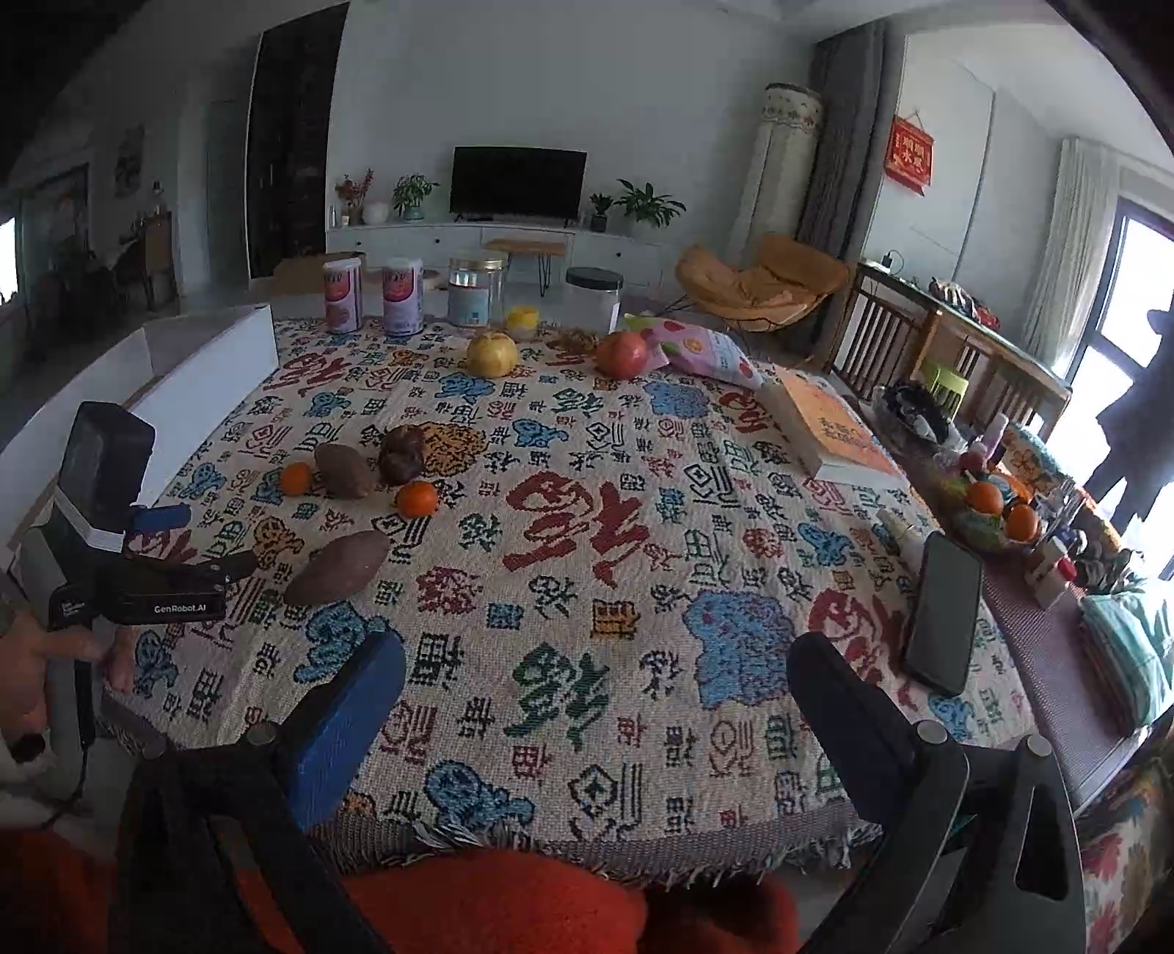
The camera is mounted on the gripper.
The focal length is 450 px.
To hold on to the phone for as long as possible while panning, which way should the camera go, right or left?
Right.
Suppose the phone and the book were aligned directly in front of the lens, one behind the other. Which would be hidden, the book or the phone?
The book.
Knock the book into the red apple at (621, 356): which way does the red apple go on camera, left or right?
Left.
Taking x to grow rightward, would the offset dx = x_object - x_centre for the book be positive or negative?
Positive.
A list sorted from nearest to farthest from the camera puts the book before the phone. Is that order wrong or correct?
Wrong.
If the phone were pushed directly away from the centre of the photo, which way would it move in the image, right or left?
Right.
